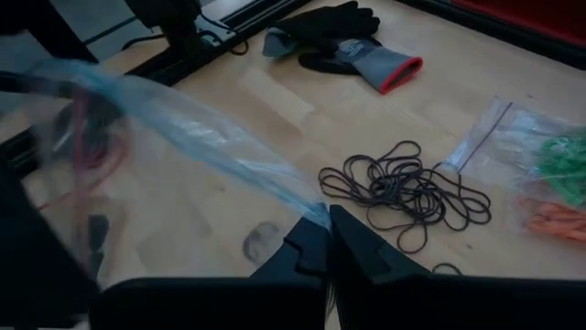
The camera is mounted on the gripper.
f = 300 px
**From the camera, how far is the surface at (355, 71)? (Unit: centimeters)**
It's about 46.4 cm away.

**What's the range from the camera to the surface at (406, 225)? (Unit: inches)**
12.7 in.

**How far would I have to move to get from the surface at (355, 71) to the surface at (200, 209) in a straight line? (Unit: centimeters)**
approx 30.8 cm

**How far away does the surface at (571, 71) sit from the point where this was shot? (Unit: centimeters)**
41.5 cm from the camera.

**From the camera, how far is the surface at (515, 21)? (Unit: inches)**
Maybe 18.5 in.

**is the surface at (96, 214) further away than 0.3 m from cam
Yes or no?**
Yes

